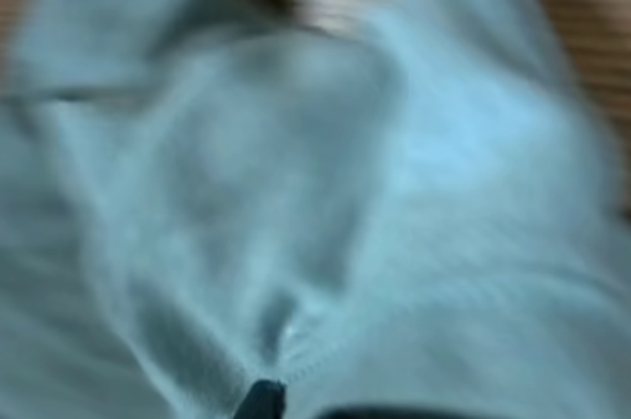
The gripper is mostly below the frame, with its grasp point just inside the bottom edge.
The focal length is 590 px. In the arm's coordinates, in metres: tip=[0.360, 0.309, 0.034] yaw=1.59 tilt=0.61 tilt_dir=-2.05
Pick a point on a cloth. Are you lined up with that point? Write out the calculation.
Cloth: at (301, 208)
Where the gripper would land if lowered vertically: (346, 358)
Offset right in the image: about -0.016 m
Offset up in the image: about 0.026 m
Image right, in the arm's axes = (cos(yaw), sin(yaw)) = (cos(1.59), sin(1.59)) = (-0.019, 1.000)
Image up, in the arm's axes = (-sin(yaw), cos(yaw)) = (-1.000, -0.019)
Move = offset right * image right + offset up * image up = -0.016 * (-0.019, 1.000) + 0.026 * (-1.000, -0.019) = (-0.026, -0.016) m
Goal = tip + move = (0.360, 0.309) + (-0.026, -0.016) = (0.334, 0.293) m
Distance to move = sqrt((-0.026)^2 + (-0.016)^2) = 0.031 m
Lined up (within 0.02 m)? 0.031 >= 0.02, so no
